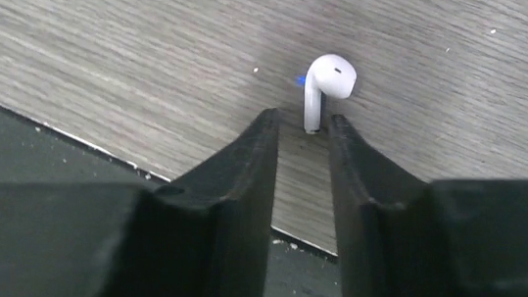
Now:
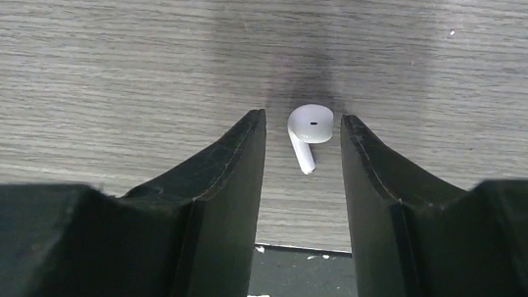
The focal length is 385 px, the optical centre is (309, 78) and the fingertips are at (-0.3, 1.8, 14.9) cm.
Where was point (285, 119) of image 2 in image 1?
[306, 69]
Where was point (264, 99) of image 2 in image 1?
[292, 43]
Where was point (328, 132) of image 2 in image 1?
[349, 89]
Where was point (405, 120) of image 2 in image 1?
[424, 107]
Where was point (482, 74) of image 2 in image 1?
[512, 83]
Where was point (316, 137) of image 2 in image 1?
[336, 87]
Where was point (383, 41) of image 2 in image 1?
[425, 20]
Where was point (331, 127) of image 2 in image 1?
[352, 87]
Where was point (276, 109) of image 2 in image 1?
[301, 57]
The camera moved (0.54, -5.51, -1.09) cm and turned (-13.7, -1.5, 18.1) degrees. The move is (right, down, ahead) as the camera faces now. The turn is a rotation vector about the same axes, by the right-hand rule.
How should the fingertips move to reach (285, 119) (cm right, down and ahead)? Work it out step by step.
Match in image 1: (306, 69)
Lens distortion: small
With the camera's turn undone = (306, 69) rotated by (13.7, 1.5, -18.1) degrees = (298, -24)
Shift in y = -24 - 119 = -143 px
Pixels from centre = -24 - 78 = -102 px
Depth = (focal length · move down - pixels from centre · move ahead) / shift = (385 · (-5.51) - (-102) · (-1.09)) / (-143) = (-2121.35 - 111.18) / (-143) = -2232.53 / (-143) = 15.6 cm
Right of the camera = (x - centre x) · depth / focal length = (285 - 309) · 15.6 / 385 = -1.0 cm
Down from the camera = (y - centre y) · depth / focal length = (119 - 78) · 15.6 / 385 = 1.7 cm
Offset = (right, down, depth) - fingertips = (-1.0, 1.7, 15.6) - (-0.3, 1.8, 14.9) = (-0.7, -0.1, 0.7) cm
Between the fingers? maybe
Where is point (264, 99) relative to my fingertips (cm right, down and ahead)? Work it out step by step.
Match in image 1: (292, 43)
Lens distortion: small
With the camera's turn undone = (292, 43) rotated by (13.7, 1.5, -18.1) degrees = (276, -46)
Shift in y = -46 - 99 = -145 px
Pixels from centre = -46 - 78 = -124 px
Depth = (focal length · move down - pixels from centre · move ahead) / shift = (385 · (-5.51) - (-124) · (-1.09)) / (-145) = (-2121.35 - 135.16) / (-145) = -2256.51 / (-145) = 15.6 cm
Right of the camera = (x - centre x) · depth / focal length = (264 - 309) · 15.6 / 385 = -1.8 cm
Down from the camera = (y - centre y) · depth / focal length = (99 - 78) · 15.6 / 385 = 0.9 cm
Offset = (right, down, depth) - fingertips = (-1.8, 0.9, 15.6) - (-0.3, 1.8, 14.9) = (-1.5, -0.9, 0.7) cm
Between the fingers? maybe
